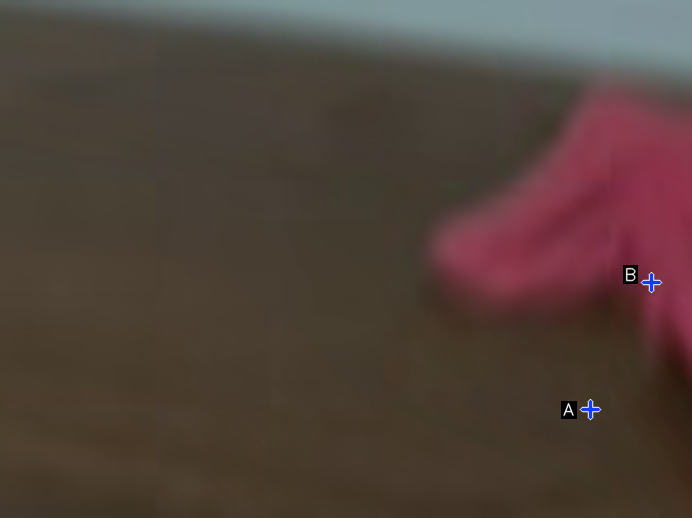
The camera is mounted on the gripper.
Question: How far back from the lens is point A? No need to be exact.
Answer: 39 centimetres

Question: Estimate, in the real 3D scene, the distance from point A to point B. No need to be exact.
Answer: 7 centimetres

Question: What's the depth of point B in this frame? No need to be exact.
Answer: 44 centimetres

